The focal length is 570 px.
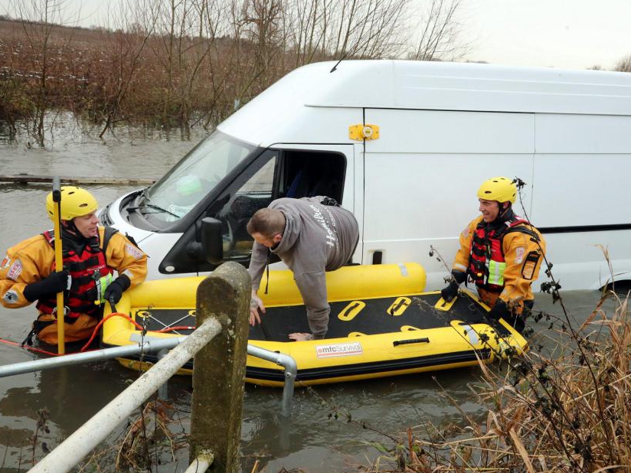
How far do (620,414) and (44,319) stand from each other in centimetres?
410

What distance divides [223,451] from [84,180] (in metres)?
9.71

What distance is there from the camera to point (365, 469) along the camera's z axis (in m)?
3.35

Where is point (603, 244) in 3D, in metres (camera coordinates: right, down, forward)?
(3.01, 0.08, 5.89)

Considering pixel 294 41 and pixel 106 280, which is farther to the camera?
pixel 294 41

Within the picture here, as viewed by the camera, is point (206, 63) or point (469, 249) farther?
point (206, 63)

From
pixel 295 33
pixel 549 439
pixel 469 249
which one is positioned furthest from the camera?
pixel 295 33

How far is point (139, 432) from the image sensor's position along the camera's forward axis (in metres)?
3.48

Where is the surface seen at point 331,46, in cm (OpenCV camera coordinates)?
(50, -604, 1800)

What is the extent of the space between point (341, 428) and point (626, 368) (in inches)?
81.3

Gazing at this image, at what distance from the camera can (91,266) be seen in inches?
179

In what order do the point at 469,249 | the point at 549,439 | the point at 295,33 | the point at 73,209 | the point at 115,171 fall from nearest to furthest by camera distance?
the point at 549,439 < the point at 73,209 < the point at 469,249 < the point at 115,171 < the point at 295,33

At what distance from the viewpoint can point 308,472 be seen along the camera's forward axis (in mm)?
3436

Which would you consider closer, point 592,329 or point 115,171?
point 592,329

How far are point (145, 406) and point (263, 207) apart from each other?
2.00 m

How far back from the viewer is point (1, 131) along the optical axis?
15.9m

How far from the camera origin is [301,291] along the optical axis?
14.4ft

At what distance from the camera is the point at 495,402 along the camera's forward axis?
2.79 meters

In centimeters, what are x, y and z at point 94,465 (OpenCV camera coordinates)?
(-133, 138, 343)

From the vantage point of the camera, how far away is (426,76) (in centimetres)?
503

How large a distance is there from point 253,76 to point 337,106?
13473 millimetres

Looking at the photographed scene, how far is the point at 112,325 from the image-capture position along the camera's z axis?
422cm

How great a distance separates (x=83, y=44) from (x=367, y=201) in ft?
56.3
